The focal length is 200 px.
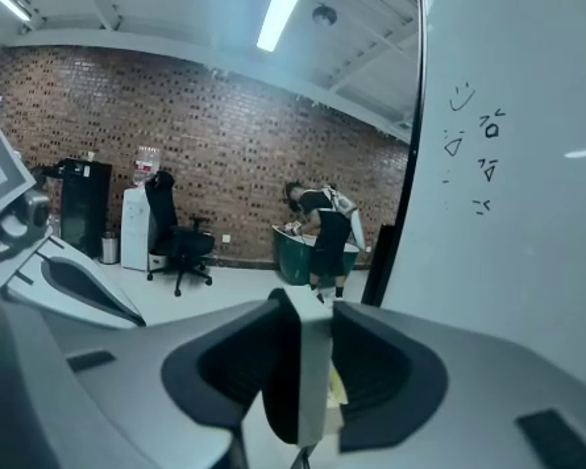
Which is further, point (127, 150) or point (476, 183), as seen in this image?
point (127, 150)

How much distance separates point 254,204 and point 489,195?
8.214 feet

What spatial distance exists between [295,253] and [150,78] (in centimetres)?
276.2

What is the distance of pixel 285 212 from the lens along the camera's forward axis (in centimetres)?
267.7

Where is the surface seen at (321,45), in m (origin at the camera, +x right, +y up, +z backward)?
(0.302, 2.171, -1.641)

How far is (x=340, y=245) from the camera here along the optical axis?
2.001m

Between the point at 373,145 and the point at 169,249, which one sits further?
the point at 373,145

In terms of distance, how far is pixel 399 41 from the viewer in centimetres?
117.9

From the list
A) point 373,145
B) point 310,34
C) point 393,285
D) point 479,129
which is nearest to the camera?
point 479,129

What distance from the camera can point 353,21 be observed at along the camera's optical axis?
1169mm

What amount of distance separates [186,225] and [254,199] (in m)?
0.913

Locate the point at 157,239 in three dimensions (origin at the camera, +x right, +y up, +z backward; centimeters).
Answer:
(-133.2, -8.5, -178.7)

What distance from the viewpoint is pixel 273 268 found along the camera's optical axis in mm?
2780

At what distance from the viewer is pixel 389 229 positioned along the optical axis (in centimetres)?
28.8

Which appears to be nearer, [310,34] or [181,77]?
[310,34]

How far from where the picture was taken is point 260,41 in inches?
52.24

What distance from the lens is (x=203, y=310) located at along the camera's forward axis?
1.685 metres

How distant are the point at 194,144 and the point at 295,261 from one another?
6.013 feet

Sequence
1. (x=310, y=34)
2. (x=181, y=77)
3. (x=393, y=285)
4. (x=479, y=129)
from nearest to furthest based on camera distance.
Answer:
(x=479, y=129) → (x=393, y=285) → (x=310, y=34) → (x=181, y=77)

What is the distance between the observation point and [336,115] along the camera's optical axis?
253.6 cm

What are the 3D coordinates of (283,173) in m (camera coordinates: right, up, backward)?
(-0.130, 0.804, -2.523)

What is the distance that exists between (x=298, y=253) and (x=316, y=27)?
2.519 m

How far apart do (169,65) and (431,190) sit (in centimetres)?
298.1
